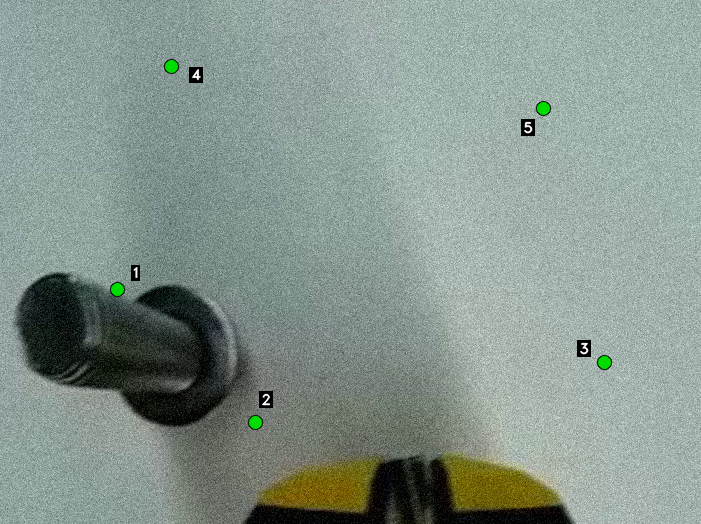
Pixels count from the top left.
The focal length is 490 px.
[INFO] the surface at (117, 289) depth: 143 millimeters
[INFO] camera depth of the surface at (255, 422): 129 millimeters
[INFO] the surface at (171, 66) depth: 166 millimeters
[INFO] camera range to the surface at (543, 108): 151 millimeters
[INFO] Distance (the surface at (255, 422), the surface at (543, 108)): 134 millimeters
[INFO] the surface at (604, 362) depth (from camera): 127 millimeters
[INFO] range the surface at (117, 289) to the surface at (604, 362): 148 millimeters
